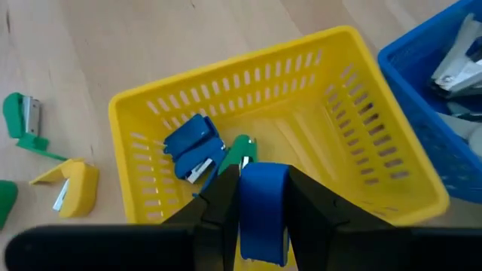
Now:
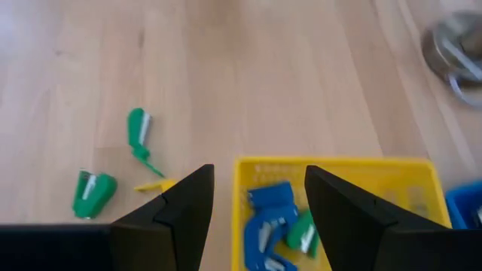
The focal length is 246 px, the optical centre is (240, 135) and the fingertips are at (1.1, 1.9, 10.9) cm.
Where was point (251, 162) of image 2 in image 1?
[131, 97]
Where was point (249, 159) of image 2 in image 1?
[127, 95]
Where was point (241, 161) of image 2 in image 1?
[116, 101]
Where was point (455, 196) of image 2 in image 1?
[388, 54]
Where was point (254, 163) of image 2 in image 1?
[143, 100]
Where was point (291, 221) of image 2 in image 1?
[218, 158]
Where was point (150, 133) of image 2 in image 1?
[43, 121]
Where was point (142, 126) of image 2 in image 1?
[25, 113]
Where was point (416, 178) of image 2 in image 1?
[343, 53]
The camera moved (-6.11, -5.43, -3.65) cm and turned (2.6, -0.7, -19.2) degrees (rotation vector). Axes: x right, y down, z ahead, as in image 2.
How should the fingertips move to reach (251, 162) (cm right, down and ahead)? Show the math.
Match in image 1: (131, 97)
Lens distortion: small
Corrected for the turn = (131, 97) rotated by (-2.6, 0.7, 19.2) degrees = (152, 76)
Disparity in x = 152 - 251 = -99 px
Pixels from centre = 152 - 240 = -88 px
Depth = (focal length * move right - pixels from centre * move ahead) / disparity = (246 * (-6.11) - (-88) * (-3.65)) / (-99) = (-1503.06 - 321.2) / (-99) = -1824.26 / (-99) = 18.4 cm
Right of the camera = (x - centre x) * depth / focal length = (251 - 240) * 18.4 / 246 = 0.8 cm
Down from the camera = (y - centre y) * depth / focal length = (162 - 135) * 18.4 / 246 = 2.0 cm
Offset = (right, down, depth) - fingertips = (0.8, 2.0, 18.4) - (1.1, 1.9, 10.9) = (-0.3, 0.1, 7.5) cm
Between the fingers? no
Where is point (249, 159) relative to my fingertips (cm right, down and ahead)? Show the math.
Match in image 1: (127, 95)
Lens distortion: small
Corrected for the turn = (127, 95) rotated by (-2.6, 0.7, 19.2) degrees = (149, 73)
Disparity in x = 149 - 249 = -100 px
Pixels from centre = 149 - 240 = -91 px
Depth = (focal length * move right - pixels from centre * move ahead) / disparity = (246 * (-6.11) - (-91) * (-3.65)) / (-100) = (-1503.06 - 332.15) / (-100) = -1835.21 / (-100) = 18.4 cm
Right of the camera = (x - centre x) * depth / focal length = (249 - 240) * 18.4 / 246 = 0.7 cm
Down from the camera = (y - centre y) * depth / focal length = (159 - 135) * 18.4 / 246 = 1.8 cm
Offset = (right, down, depth) - fingertips = (0.7, 1.8, 18.4) - (1.1, 1.9, 10.9) = (-0.4, -0.1, 7.5) cm
Between the fingers? no
